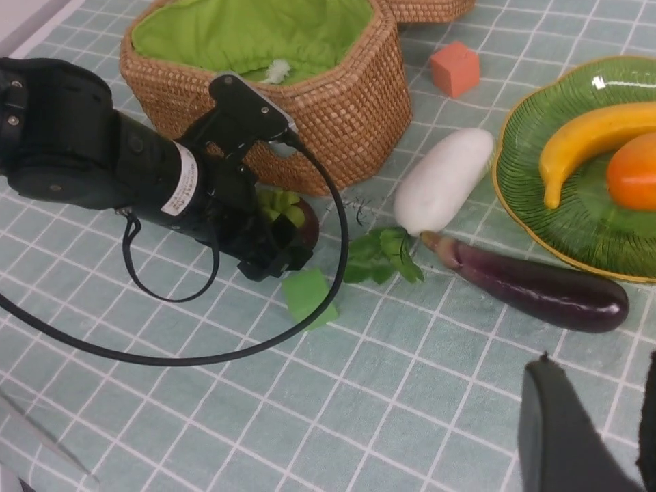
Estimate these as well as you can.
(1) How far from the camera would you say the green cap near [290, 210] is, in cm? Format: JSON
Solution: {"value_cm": 54.9}
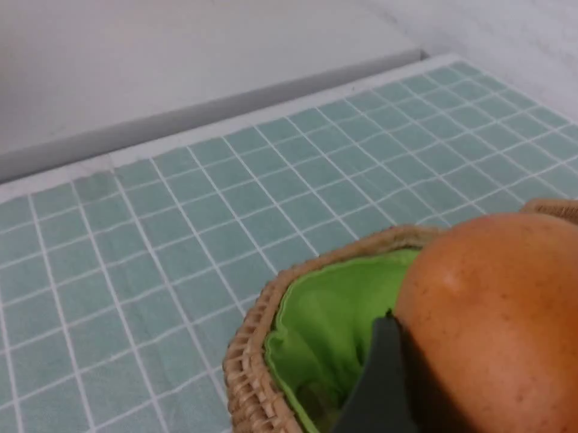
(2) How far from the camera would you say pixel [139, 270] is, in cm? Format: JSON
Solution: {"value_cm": 51.2}
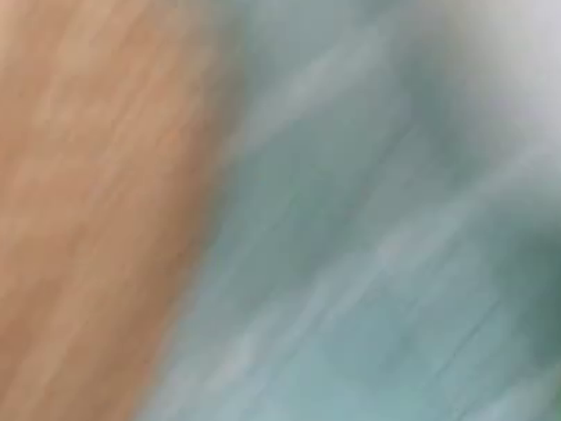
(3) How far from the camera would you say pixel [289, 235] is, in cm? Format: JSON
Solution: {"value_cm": 27.6}
